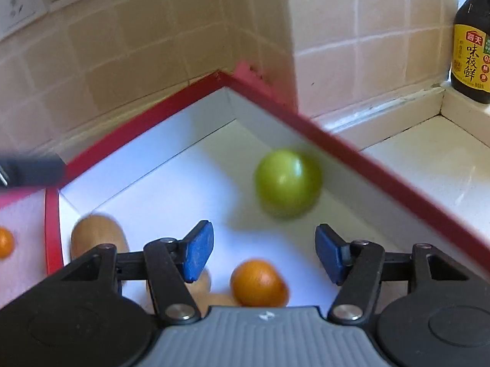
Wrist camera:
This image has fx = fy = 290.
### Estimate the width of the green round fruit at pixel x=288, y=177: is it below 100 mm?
yes

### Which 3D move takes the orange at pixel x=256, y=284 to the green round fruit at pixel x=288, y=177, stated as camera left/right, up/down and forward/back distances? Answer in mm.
right: 21 mm, up: 59 mm and forward: 45 mm

